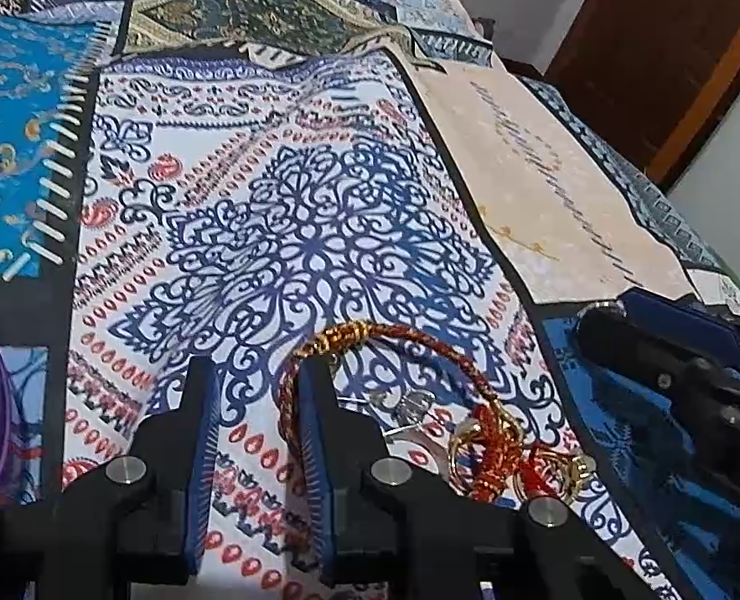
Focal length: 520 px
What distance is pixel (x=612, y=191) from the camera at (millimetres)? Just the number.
322
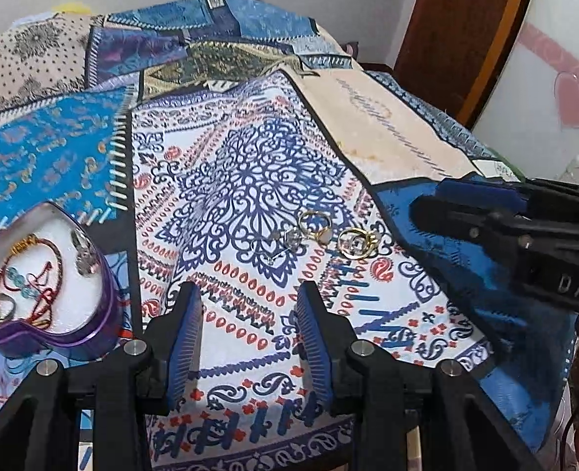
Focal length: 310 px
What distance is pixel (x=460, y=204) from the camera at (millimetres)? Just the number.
128
